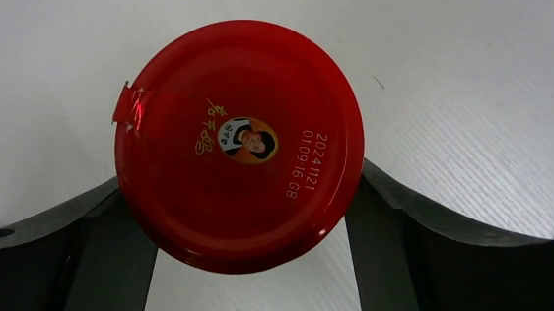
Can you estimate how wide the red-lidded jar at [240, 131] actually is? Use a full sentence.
The red-lidded jar at [240, 131] measures 6.3 cm across.
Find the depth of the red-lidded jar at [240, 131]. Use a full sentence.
The range from the camera to the red-lidded jar at [240, 131] is 9.8 cm.
